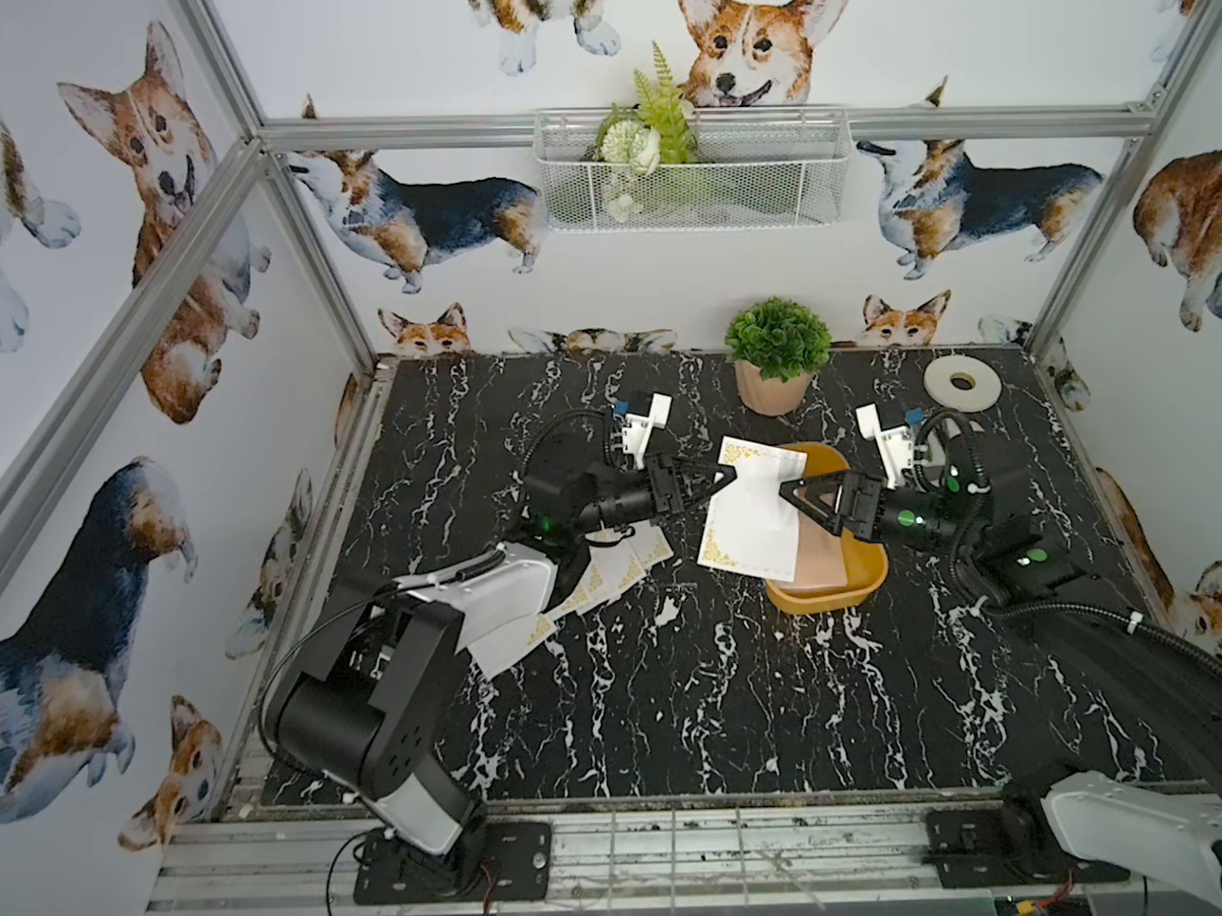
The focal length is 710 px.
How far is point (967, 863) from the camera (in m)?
0.74
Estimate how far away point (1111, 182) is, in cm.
102.7
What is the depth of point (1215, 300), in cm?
88.4
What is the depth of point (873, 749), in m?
0.83
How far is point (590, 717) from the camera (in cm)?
85.5
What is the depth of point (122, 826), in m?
0.70
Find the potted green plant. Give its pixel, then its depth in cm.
(775, 346), 101.3 cm
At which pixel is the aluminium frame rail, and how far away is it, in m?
(276, 120), 0.938 m
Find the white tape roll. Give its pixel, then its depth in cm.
(938, 376), 121.0 cm
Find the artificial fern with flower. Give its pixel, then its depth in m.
(633, 143), 0.837 m
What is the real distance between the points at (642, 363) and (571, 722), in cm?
60.4
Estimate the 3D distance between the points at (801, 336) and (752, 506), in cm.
33.5
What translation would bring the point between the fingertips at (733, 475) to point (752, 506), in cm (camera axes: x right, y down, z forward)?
2.1, 3.3, -0.4
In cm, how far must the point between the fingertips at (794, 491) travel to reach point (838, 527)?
9.7
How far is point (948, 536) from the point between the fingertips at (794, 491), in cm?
16.7
